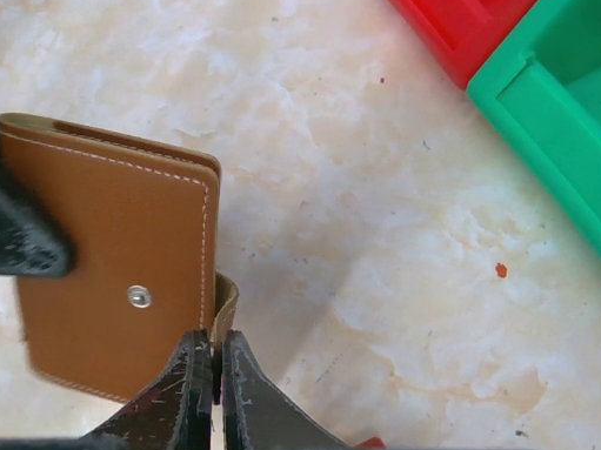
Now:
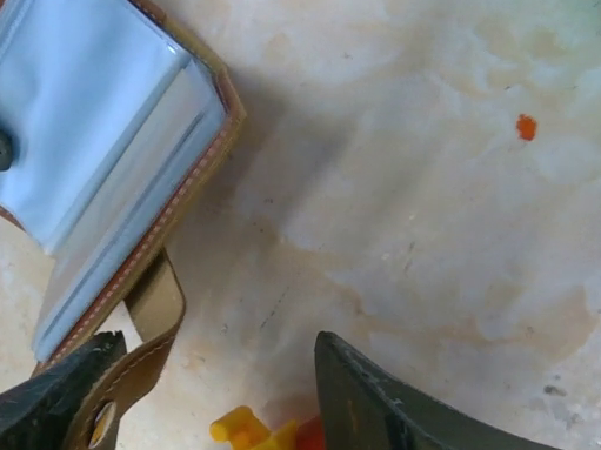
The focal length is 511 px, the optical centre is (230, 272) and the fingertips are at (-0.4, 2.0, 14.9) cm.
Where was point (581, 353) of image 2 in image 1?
[536, 409]
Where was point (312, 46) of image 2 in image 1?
[370, 203]
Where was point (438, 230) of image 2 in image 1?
[447, 325]
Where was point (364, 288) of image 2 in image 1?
[396, 358]
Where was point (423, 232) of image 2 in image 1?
[438, 325]
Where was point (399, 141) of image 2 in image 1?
[425, 268]
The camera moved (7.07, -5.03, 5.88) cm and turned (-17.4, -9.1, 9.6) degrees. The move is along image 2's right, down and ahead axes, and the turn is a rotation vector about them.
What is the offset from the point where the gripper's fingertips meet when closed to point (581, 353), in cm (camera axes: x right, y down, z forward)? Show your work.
In image 1: (536, 409)
Lens distortion: small
Corrected for the turn = (536, 409) rotated by (17.4, 9.1, -9.6) degrees = (659, 193)
Parallax in y = 193 - 353 = -160 px
Pixels from centre = 193 - 272 = -79 px
Depth = (focal length * move down - pixels from centre * move ahead) / parallax = (511 * (-5.03) - (-79) * 5.88) / (-160) = (-2570.33 - (-464.52)) / (-160) = -2105.81 / (-160) = 13.2 cm
Right of the camera = (x - centre x) * depth / focal length = (581 - 230) * 13.2 / 511 = 9.1 cm
Down from the camera = (y - centre y) * depth / focal length = (353 - 272) * 13.2 / 511 = 2.1 cm
Offset = (right, down, depth) - fingertips = (9.1, 2.1, 13.2) - (-0.4, 2.0, 14.9) = (9.5, 0.1, -1.7) cm
Would closing now pinch that exact spot? no
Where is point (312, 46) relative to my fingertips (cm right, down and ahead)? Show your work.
In image 1: (370, 203)
Lens distortion: small
Corrected for the turn = (370, 203) rotated by (17.4, 9.1, -9.6) degrees = (452, -12)
Parallax in x = 452 - 312 = 140 px
Pixels from centre = 452 - 230 = 222 px
Depth = (focal length * move right - pixels from centre * move ahead) / parallax = (511 * 7.07 - 222 * 5.88) / 140 = (3612.77 - 1305.36) / 140 = 2307.41 / 140 = 16.5 cm
Right of the camera = (x - centre x) * depth / focal length = (312 - 230) * 16.5 / 511 = 2.6 cm
Down from the camera = (y - centre y) * depth / focal length = (46 - 272) * 16.5 / 511 = -7.3 cm
Offset = (right, down, depth) - fingertips = (2.6, -7.3, 16.5) - (-0.4, 2.0, 14.9) = (3.0, -9.3, 1.6) cm
Would closing now pinch that exact spot? no
